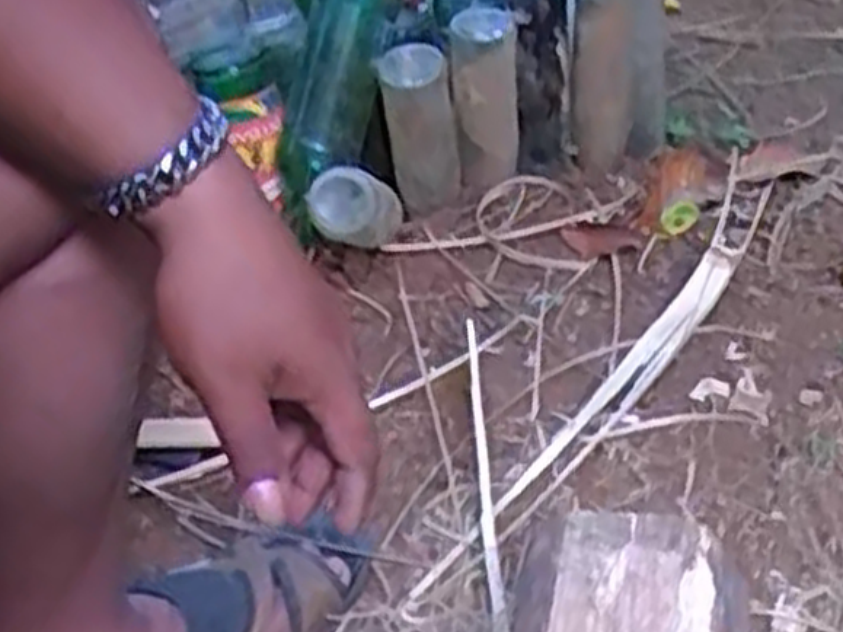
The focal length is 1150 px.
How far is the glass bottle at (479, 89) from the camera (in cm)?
106.7
